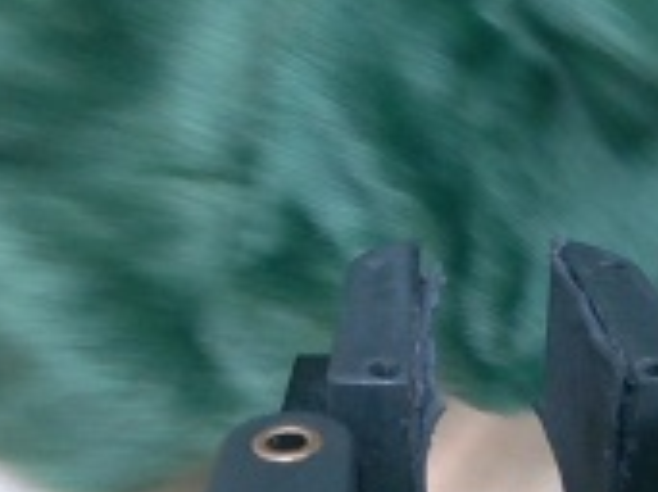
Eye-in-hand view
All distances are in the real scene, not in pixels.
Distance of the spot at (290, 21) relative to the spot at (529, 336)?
0.071 m.
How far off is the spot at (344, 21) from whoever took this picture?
0.149 m.
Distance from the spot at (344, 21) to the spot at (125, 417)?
0.079 m.
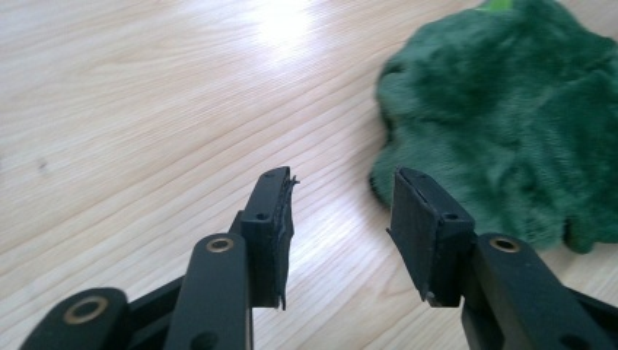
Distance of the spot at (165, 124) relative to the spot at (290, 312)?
0.139 m.
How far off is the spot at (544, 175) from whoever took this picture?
0.152 m.
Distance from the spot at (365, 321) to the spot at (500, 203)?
0.086 m.
